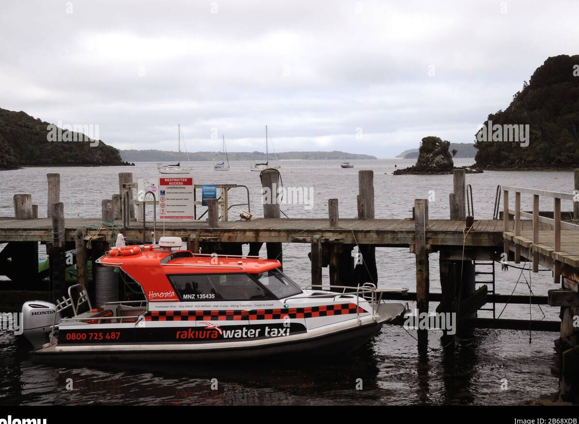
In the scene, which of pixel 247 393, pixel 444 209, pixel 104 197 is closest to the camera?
pixel 247 393

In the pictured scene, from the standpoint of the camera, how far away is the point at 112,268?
1564 centimetres

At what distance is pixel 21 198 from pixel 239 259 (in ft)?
29.4

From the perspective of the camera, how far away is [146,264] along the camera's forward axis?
13.2m

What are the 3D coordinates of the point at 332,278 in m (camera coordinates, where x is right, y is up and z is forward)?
(1.05, -1.63, 15.64)

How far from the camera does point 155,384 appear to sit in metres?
12.8

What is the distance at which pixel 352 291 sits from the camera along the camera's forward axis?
1644 cm

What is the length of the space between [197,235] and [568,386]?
9.24 m

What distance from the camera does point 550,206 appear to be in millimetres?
52269

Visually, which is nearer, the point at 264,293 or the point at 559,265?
the point at 559,265

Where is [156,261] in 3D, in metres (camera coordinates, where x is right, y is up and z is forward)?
(-2.75, -1.02, 13.23)

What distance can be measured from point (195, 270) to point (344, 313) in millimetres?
3167

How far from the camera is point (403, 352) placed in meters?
15.4

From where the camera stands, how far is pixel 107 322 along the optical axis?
45.3 ft

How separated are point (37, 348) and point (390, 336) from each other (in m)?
8.70

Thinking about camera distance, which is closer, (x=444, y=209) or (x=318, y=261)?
(x=318, y=261)

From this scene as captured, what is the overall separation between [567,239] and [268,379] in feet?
21.3

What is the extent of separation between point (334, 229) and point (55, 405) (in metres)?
7.33

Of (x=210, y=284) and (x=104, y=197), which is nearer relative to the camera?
(x=210, y=284)

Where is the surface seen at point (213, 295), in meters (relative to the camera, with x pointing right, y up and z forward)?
(-1.56, -1.71, 13.06)

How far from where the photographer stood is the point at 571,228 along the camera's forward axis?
443 inches

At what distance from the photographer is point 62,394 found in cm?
1250
